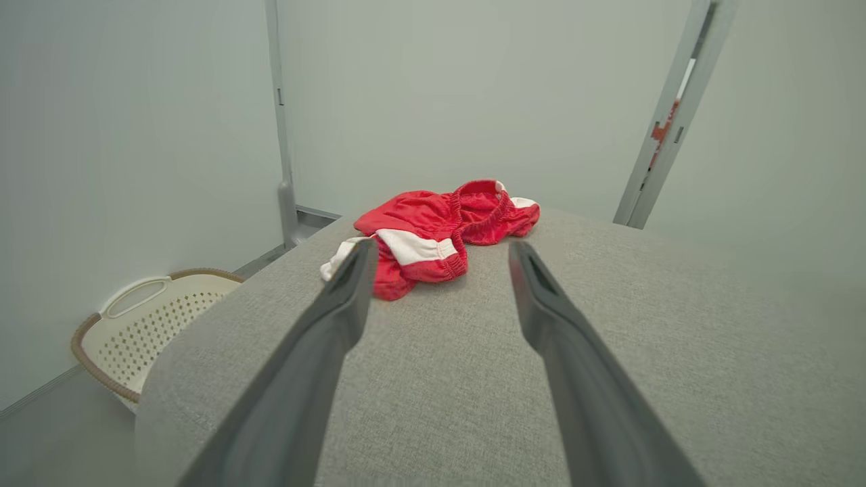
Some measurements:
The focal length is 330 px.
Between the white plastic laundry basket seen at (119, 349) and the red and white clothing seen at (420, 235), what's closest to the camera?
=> The red and white clothing.
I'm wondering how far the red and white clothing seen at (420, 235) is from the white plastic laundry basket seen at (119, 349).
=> 0.581 metres.
